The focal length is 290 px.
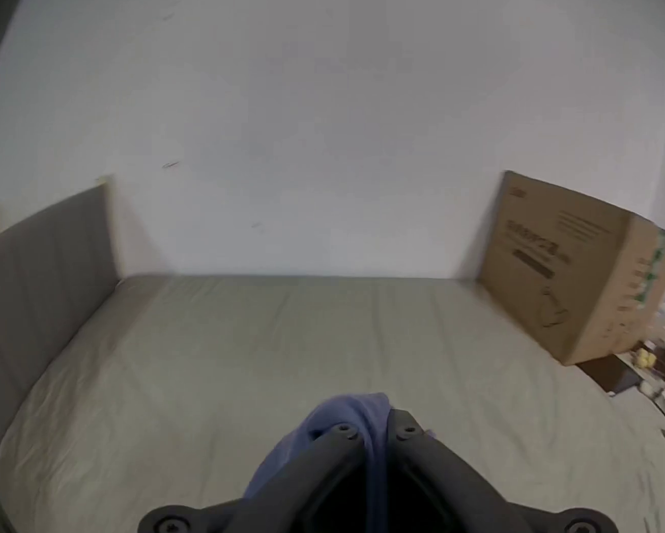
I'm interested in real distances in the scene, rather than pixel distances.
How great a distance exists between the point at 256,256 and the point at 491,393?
2.881ft

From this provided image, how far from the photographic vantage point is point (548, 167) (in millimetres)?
995

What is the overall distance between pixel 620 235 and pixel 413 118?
0.75 m

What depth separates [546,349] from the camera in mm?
721

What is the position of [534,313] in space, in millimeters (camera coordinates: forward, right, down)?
(801, 678, 152)

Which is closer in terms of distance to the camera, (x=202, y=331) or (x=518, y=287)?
(x=202, y=331)

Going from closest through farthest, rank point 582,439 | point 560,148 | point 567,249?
point 582,439
point 567,249
point 560,148

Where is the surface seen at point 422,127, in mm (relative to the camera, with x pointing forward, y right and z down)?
(913, 300, -497)

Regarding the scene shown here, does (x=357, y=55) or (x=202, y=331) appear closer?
(x=202, y=331)

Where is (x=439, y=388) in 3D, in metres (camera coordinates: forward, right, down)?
(0.582, 0.238, 0.277)

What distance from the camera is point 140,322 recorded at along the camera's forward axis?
740 millimetres

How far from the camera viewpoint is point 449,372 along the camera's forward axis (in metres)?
0.63

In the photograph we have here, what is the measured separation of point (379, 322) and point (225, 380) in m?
0.46

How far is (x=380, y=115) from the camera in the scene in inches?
35.02

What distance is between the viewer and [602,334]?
59.3cm

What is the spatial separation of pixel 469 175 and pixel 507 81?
17.05 inches

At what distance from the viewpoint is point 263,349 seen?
68.7cm

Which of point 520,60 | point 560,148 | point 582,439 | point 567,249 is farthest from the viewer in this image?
point 560,148

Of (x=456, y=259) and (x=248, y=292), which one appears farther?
(x=456, y=259)

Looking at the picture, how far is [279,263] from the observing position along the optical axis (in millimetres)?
1071

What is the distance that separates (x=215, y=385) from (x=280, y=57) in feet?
3.11

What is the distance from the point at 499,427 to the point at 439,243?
777 mm

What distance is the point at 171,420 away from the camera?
462 millimetres
